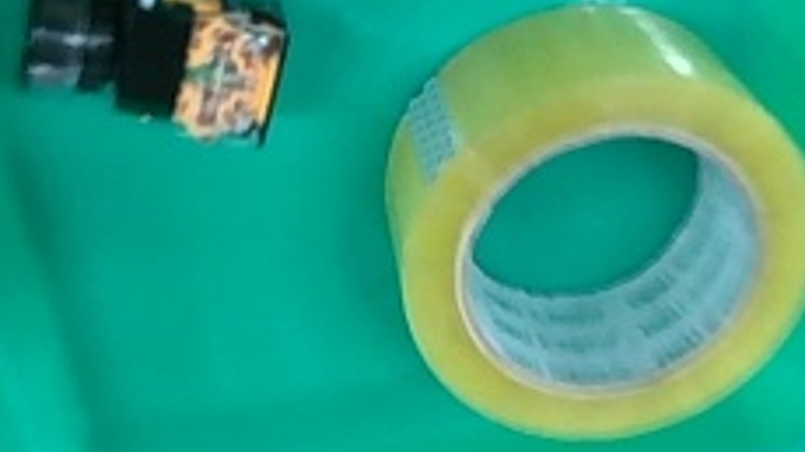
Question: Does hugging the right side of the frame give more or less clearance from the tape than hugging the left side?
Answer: Less.

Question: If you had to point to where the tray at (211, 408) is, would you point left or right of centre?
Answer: Left.

